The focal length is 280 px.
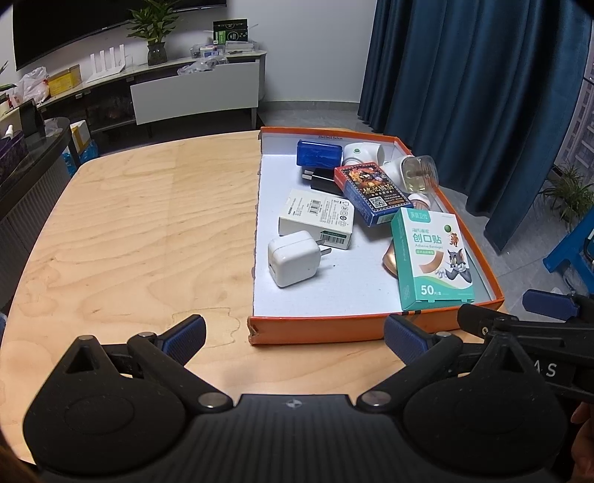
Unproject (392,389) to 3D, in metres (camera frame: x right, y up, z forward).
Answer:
(0.026, -0.036, 0.064)

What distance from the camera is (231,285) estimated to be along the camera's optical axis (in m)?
0.288

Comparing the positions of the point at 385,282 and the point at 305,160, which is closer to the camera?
the point at 385,282

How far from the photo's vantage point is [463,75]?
0.866 m

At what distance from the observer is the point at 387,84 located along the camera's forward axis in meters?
1.332

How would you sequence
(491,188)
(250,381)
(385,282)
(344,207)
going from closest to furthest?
1. (250,381)
2. (385,282)
3. (344,207)
4. (491,188)

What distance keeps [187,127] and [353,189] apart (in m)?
1.457

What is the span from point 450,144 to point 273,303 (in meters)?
1.221

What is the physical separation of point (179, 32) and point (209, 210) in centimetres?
153.6

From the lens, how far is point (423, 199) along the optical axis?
1.148ft

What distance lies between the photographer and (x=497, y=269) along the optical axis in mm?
854

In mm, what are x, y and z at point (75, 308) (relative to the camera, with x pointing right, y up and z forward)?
(-252, -61, 239)

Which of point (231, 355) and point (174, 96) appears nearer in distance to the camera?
point (231, 355)

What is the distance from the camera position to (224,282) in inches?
11.37

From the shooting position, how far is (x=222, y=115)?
1.539m

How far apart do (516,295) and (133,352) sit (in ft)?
3.660

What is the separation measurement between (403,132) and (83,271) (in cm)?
160.6

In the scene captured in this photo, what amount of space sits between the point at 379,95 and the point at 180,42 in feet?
4.030

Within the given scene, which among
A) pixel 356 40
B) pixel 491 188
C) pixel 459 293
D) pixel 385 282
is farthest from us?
pixel 356 40

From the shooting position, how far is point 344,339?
0.817ft

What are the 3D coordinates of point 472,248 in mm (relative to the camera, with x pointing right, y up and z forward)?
(221, 8, 298)

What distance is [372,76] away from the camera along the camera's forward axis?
142.5 cm

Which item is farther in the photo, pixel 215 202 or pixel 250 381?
pixel 215 202
